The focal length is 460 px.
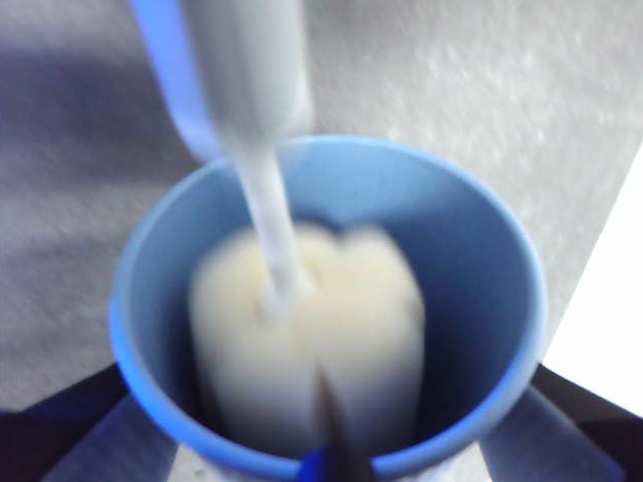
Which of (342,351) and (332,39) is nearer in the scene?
(342,351)

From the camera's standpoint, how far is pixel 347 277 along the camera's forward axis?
113 millimetres

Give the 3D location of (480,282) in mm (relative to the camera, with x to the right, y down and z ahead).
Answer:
(34, 9, 98)

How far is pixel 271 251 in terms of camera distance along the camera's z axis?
11.2 cm

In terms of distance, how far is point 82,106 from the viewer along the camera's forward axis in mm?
122

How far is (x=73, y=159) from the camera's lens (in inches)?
4.95

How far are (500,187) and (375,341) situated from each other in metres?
0.276

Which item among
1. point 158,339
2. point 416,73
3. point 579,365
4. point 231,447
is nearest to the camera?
point 231,447

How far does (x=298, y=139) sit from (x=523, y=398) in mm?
73

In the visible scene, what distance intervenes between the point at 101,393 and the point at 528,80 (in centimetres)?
31.0

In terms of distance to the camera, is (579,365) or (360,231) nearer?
(360,231)

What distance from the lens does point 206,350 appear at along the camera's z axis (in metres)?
0.103

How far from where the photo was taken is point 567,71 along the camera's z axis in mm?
340

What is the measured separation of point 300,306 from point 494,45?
0.714 feet

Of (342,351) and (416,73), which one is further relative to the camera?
(416,73)

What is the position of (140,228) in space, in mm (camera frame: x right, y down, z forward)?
(-34, -2, 88)

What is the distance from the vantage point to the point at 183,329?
0.104m

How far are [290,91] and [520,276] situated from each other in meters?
0.112

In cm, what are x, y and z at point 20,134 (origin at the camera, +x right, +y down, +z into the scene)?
(-7.4, -2.6, 11.5)

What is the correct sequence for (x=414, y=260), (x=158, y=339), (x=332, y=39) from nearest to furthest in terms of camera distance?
(x=158, y=339)
(x=414, y=260)
(x=332, y=39)

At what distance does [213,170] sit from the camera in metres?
0.102

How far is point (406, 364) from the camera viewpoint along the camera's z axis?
103 mm

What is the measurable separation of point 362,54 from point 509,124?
16.4 cm
